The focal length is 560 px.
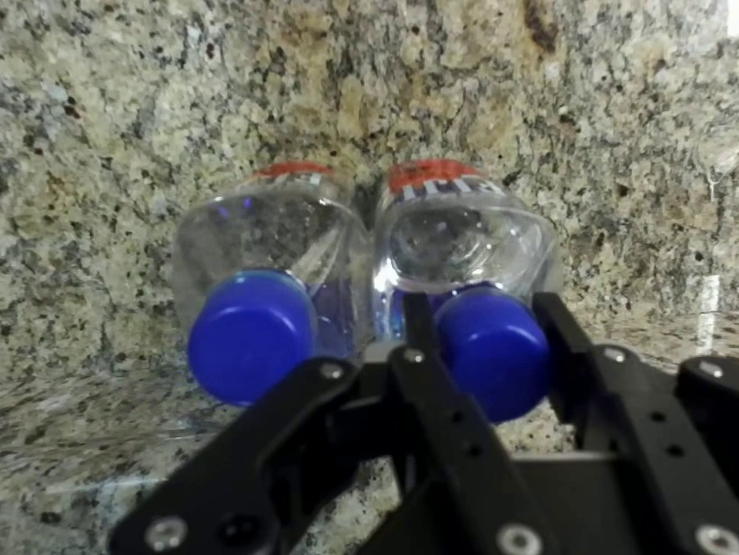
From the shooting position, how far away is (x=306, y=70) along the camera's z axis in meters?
0.288

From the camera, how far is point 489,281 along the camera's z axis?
180 mm

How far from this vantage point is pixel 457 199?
0.194m

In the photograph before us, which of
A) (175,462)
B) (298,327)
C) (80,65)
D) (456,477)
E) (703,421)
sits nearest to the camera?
(456,477)

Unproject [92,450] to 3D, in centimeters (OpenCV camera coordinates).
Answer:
(-11.2, 7.0, 23.1)

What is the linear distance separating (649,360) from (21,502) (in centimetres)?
28.9

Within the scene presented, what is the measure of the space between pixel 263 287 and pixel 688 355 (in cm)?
24.3

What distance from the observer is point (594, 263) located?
1.071ft

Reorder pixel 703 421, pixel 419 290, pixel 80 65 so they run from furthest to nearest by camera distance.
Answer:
pixel 80 65 > pixel 419 290 > pixel 703 421

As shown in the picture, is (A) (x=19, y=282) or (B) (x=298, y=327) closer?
(B) (x=298, y=327)

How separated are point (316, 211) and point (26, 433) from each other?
0.192 meters

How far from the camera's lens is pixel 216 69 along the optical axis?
0.286 meters

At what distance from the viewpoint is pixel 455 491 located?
7.8 centimetres

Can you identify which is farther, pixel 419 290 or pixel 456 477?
pixel 419 290

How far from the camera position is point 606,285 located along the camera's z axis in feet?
1.085

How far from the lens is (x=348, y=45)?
0.286 meters

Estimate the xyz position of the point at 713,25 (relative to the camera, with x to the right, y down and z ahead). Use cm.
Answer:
(18.0, -13.2, 29.1)

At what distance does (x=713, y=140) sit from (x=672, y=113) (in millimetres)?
30

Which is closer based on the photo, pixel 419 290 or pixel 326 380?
pixel 326 380

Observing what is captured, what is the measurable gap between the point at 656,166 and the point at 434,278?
0.199m

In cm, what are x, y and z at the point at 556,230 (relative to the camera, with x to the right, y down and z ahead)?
(10.7, -2.7, 31.9)

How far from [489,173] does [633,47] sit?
0.098 m

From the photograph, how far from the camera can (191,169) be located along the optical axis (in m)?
0.299
